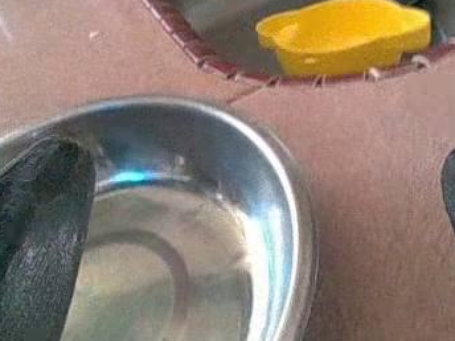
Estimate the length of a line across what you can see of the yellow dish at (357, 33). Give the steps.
True size ≈ 12.5 cm
Edge pixels: (264, 47), (429, 23)
Apparent size = √((429 − 264)² + (47 − 23)²) = 167 px
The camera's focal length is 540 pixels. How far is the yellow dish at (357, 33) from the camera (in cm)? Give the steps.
Depth = focal length × true size / apparent size = 540 × 12.5 / 167 = 40.4 cm
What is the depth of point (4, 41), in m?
0.333
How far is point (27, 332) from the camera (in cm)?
7.0
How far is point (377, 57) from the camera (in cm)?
38.9
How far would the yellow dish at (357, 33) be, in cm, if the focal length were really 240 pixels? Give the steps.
Depth = focal length × true size / apparent size = 240 × 12.5 / 167 = 18.0 cm
